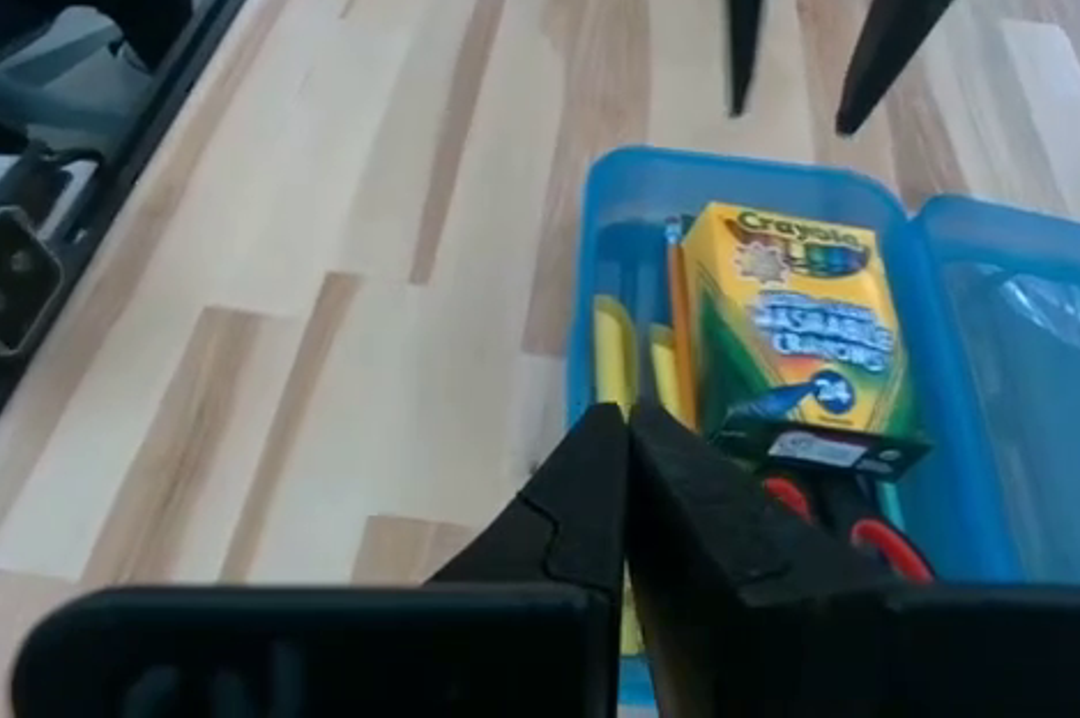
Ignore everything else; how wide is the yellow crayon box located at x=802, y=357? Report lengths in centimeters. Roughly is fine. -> 7 centimeters.
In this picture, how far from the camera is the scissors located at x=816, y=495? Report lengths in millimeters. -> 257 millimeters.
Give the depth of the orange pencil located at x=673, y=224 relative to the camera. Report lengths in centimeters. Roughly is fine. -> 31 centimeters.
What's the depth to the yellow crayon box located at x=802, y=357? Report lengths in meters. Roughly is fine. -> 0.25 meters.
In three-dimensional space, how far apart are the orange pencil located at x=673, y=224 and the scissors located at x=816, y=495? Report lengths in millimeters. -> 122 millimeters.
